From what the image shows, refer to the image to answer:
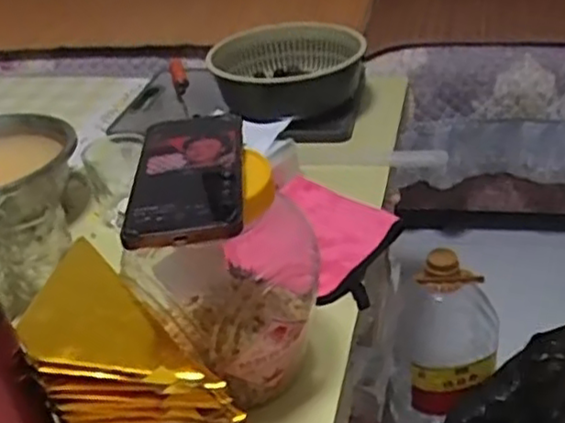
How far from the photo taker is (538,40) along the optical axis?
129.8 cm

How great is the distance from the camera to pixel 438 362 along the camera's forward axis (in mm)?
1015

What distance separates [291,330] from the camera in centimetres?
51.1

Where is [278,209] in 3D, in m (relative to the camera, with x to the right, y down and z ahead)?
(-0.003, -0.002, 0.538)

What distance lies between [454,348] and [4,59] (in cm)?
117.8

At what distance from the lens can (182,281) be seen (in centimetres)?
60.5

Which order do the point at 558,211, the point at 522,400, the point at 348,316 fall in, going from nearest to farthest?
the point at 348,316 → the point at 522,400 → the point at 558,211

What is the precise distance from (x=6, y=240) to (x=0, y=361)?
262 mm

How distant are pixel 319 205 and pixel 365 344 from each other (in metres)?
0.357

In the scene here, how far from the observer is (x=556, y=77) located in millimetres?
1308

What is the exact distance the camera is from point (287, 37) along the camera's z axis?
43.35 inches

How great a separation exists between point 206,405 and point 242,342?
99mm

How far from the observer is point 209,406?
1.464 ft

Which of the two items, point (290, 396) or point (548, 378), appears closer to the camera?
point (290, 396)

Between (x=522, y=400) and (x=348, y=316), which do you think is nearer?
(x=348, y=316)

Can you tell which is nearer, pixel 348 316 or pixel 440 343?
pixel 348 316

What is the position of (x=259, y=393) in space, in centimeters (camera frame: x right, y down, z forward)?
(-1.8, 13.9, 53.4)

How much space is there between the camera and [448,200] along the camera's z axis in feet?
4.819

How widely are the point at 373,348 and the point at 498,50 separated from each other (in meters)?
0.638

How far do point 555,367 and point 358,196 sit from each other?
1.168 feet

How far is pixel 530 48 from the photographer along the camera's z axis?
1.296 metres

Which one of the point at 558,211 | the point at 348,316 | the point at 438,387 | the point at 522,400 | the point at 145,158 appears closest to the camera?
the point at 145,158

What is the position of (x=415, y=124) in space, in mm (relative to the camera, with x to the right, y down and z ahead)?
(255, -166, 1324)
